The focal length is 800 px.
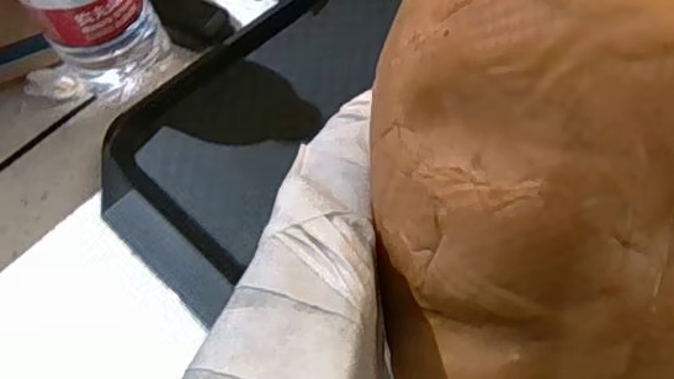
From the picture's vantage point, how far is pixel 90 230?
0.552 meters

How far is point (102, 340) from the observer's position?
0.507 m

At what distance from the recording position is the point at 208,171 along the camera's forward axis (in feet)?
1.832

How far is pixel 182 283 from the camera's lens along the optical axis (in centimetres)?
49.0

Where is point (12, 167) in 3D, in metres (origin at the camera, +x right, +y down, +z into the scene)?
(-0.209, -0.015, 0.594)

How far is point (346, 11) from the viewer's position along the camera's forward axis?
1.998 feet

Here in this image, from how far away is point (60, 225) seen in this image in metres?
0.560

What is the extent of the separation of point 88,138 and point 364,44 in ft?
0.643

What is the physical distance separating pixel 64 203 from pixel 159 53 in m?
0.123

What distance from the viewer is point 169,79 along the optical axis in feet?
1.984

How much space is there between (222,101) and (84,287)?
0.493 feet

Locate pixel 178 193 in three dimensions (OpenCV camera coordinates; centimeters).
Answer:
(-9.8, 0.2, 55.4)

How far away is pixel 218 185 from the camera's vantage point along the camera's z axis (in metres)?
0.551

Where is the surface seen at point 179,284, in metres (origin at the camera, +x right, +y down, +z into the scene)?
(-0.086, 0.054, 0.490)

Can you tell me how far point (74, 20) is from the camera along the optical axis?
0.541m
